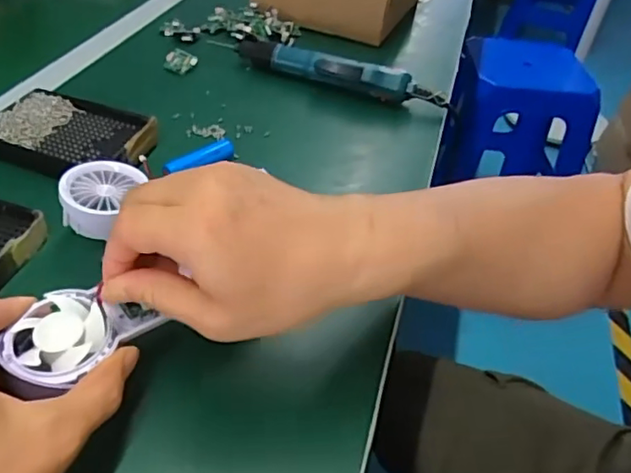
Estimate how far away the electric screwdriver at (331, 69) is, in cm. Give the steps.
Opposite edges: (236, 46), (446, 100)
True size across the line of sight ~ 24.1 cm
Size in the image = sqrt((446 - 236)**2 + (100 - 46)**2) = 217 px
Focal length ~ 570 px
Depth = focal length * true size / size in the image = 570 * 24.1 / 217 = 63.3 cm
